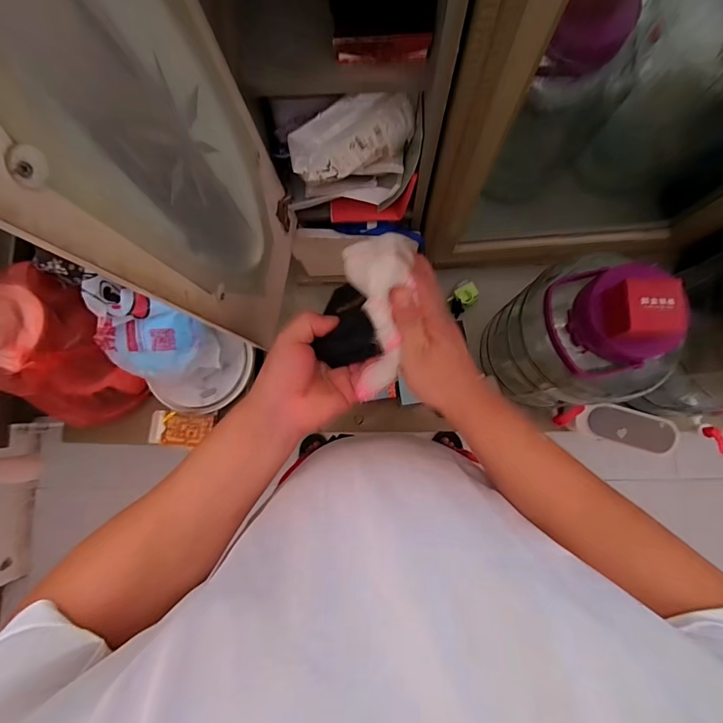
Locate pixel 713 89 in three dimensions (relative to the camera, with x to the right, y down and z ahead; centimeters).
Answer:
(61.8, -47.8, 66.3)

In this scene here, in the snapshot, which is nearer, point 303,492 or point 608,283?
point 303,492

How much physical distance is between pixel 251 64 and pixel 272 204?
0.480 ft

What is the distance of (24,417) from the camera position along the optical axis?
0.738 metres

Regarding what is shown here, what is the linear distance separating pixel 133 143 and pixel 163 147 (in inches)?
1.20

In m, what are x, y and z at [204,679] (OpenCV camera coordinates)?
(-0.065, 0.132, 0.157)

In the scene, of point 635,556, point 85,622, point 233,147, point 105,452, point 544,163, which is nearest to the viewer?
point 85,622

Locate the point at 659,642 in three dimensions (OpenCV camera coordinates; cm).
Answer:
(15.4, 14.6, 19.5)

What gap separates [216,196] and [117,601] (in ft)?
1.071

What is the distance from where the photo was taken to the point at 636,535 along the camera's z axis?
0.962ft

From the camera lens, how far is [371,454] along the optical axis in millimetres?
341

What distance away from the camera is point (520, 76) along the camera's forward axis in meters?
0.347

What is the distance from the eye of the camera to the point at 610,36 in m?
0.521

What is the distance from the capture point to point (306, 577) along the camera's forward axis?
214 mm

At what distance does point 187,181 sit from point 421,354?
232 millimetres

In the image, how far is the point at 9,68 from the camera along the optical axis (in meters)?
0.160

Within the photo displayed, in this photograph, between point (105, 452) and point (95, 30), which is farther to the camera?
point (105, 452)

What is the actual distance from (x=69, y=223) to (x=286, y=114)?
362 millimetres

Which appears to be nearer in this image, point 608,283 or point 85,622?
point 85,622

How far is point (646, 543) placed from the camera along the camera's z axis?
0.948ft

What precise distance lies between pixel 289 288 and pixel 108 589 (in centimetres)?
63.8

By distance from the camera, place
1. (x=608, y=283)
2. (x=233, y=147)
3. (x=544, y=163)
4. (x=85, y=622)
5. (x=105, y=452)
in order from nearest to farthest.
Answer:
1. (x=85, y=622)
2. (x=233, y=147)
3. (x=608, y=283)
4. (x=544, y=163)
5. (x=105, y=452)

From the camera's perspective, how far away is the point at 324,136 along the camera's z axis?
18.34 inches
